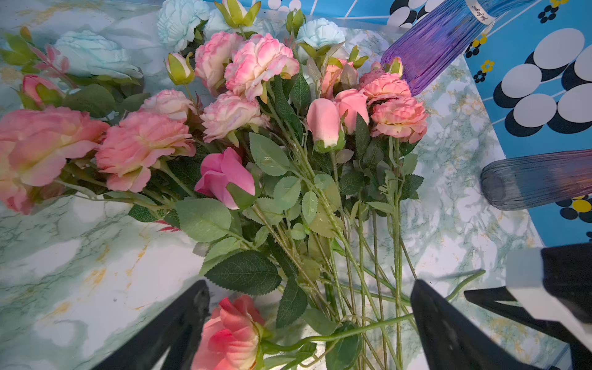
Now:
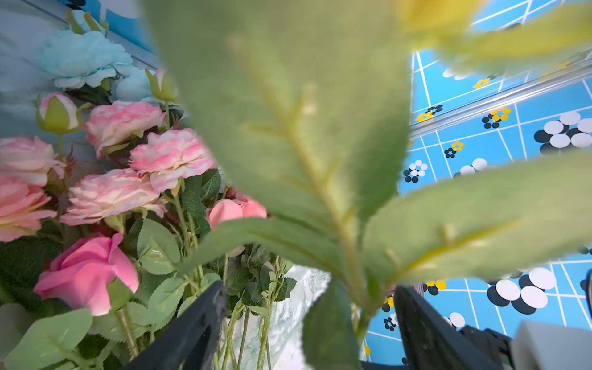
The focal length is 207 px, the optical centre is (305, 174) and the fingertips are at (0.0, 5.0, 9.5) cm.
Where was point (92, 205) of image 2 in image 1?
[214, 124]
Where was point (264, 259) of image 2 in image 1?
[377, 159]
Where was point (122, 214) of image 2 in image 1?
[236, 130]
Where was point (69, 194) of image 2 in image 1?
[201, 122]
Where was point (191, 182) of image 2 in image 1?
[277, 88]
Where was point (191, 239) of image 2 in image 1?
[296, 145]
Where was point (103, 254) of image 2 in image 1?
[217, 166]
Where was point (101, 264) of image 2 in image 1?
[217, 174]
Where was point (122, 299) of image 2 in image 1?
[246, 198]
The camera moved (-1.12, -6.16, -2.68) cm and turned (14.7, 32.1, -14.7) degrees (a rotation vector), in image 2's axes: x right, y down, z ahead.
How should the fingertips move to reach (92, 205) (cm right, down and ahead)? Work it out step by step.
Same point in image 1: (214, 124)
Lens distortion: small
Without the rotation = (214, 124) rotated by (-14.7, -32.1, 14.7) degrees = (39, 115)
Parallax in y = 115 − 205 = -90 px
Pixels from centre = 115 − 174 = -59 px
Depth = (focal length × move down − pixels from centre × move ahead) ÷ parallax = (207 × (-6.16) − (-59) × (-2.68)) ÷ (-90) = (-1275.12 − 158.12) ÷ (-90) = -1433.24 ÷ (-90) = 15.9 cm
Right of the camera = (x − centre x) × depth ÷ focal length = (92 − 305) × 15.9 ÷ 207 = -16.4 cm
Down from the camera = (y − centre y) × depth ÷ focal length = (205 − 174) × 15.9 ÷ 207 = 2.4 cm
From the fingertips = (right, down, depth) − fingertips = (-16.4, 2.4, 15.9) − (0.0, 5.0, 9.5) = (-16.4, -2.6, 6.4) cm
Between the fingers? no
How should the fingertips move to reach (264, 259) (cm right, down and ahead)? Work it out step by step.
Same point in image 1: (377, 159)
Lens distortion: small, but non-square pixels can throw off triangulation
Estimated depth ≈ 31.6 cm
Right of the camera ≈ -6.3 cm
Down from the camera ≈ 12.3 cm
From the fingertips = (right, down, depth) − fingertips = (-6.3, 12.3, 31.6) − (0.0, 5.0, 9.5) = (-6.3, 7.3, 22.1) cm
Between the fingers? no
